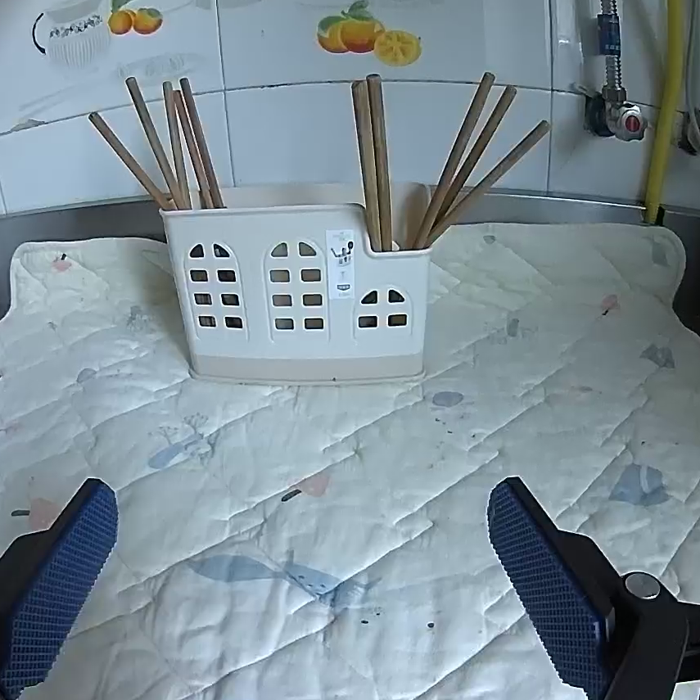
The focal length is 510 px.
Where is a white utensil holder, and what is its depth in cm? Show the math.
Pixel: (289, 295)
Edge pixels: (177, 289), (428, 278)
Size in pixels = √((428 - 177)² + (289 - 278)²) = 251 px
Physical size ≈ 18.8 cm
Distance = focal length × physical size / size in pixels = 510 × 18.8 / 251 = 38.2 cm
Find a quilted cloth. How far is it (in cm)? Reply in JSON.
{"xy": [302, 657], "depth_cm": 20.5}
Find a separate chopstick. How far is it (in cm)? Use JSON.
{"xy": [457, 210], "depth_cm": 31.5}
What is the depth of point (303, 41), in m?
0.430
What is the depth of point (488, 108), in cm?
43.1
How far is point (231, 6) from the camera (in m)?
0.420
